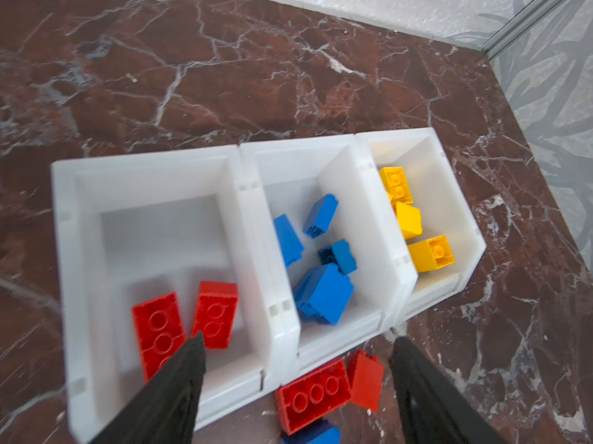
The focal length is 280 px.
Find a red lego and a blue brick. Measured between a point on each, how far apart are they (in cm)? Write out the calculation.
Red lego: at (317, 393), depth ≈ 24.5 cm
Blue brick: at (292, 247), depth ≈ 26.5 cm
Gap across the image ≈ 11.7 cm
Depth gap = 26.5 - 24.5 = 2.0 cm
Total distance = √(gap across the image² + depth gap²) = √(11.7² + 2.0²) = 11.9 cm
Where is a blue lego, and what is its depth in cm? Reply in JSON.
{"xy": [319, 218], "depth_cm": 28.9}
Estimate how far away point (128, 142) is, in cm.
27.5
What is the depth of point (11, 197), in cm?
22.6
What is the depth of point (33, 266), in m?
0.217
